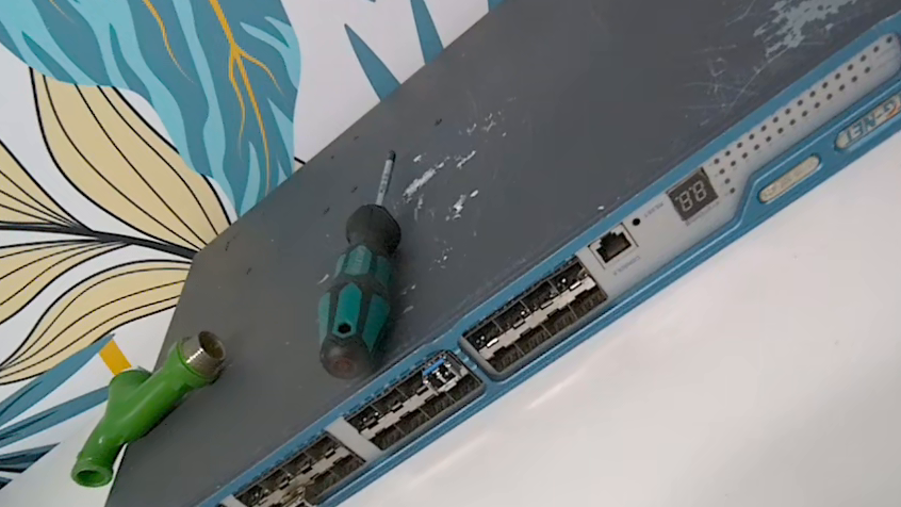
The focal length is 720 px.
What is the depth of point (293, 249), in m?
0.46
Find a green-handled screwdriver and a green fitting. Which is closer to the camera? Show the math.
Green-handled screwdriver: at (359, 285), depth: about 31.0 cm
Green fitting: at (146, 396), depth: about 40.0 cm
Depths: 31.0 < 40.0
Closer to the camera: green-handled screwdriver
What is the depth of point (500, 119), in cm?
39.1
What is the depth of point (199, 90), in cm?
52.1
